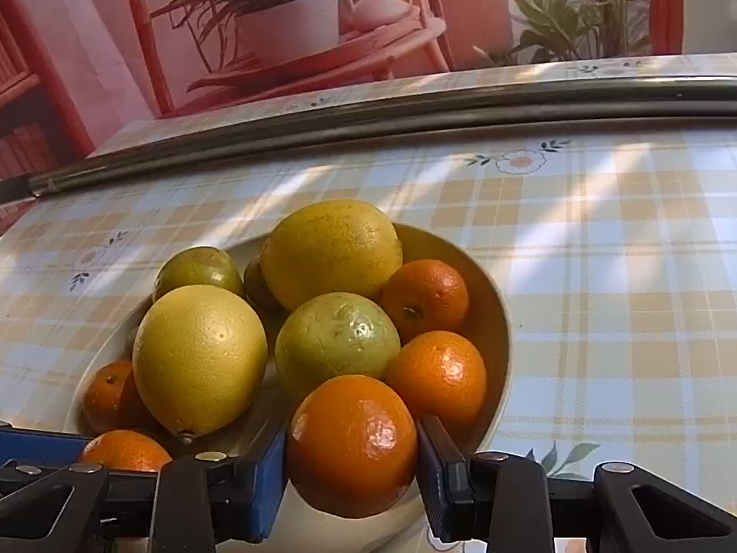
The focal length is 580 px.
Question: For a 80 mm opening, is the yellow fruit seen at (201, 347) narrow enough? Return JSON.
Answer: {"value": true}

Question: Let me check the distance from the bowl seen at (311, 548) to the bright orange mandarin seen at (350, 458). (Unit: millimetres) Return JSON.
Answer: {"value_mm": 78}

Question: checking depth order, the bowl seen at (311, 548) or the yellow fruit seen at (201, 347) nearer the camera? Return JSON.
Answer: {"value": "bowl"}

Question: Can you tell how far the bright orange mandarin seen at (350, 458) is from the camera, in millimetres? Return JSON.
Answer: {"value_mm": 120}

